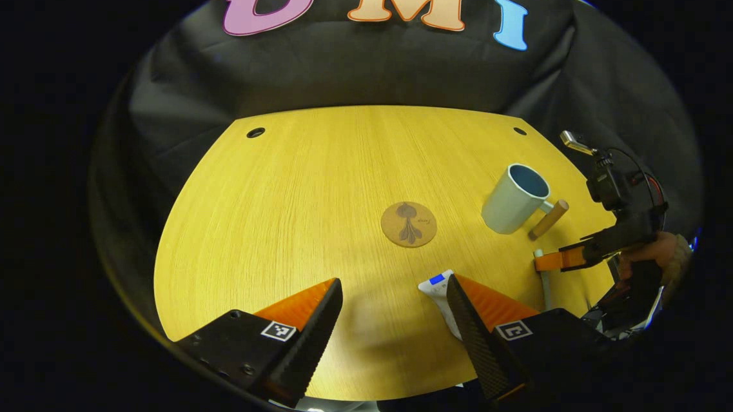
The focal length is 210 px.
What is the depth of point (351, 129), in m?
0.45
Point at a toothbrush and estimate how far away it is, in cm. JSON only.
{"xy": [544, 278], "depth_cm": 20.3}
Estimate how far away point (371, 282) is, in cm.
20.3
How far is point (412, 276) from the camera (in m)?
0.21
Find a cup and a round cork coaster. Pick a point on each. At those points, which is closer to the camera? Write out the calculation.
Cup: pixel (515, 198), depth ~ 21.5 cm
Round cork coaster: pixel (408, 224), depth ~ 26.2 cm
Comparison: 21.5 < 26.2
Closer: cup
